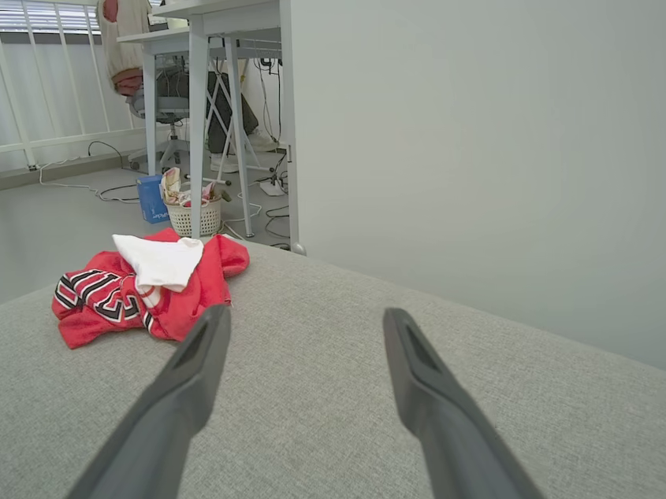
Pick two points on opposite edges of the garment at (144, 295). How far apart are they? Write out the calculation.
Actual span ≈ 16.5 cm
Edges: (52, 308), (226, 284)
Span in the image = sqrt((226 - 52)^2 + (308 - 284)^2) = 176 px
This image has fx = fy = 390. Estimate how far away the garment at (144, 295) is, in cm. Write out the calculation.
Distance from the camera = focal length * actual span / span in the image = 390 * 16.5 / 176 = 36.6 cm
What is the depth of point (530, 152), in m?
0.489
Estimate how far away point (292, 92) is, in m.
0.728
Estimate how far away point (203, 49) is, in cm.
106.6
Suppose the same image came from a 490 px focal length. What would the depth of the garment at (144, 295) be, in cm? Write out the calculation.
Distance from the camera = focal length * actual span / span in the image = 490 * 16.5 / 176 = 45.9 cm
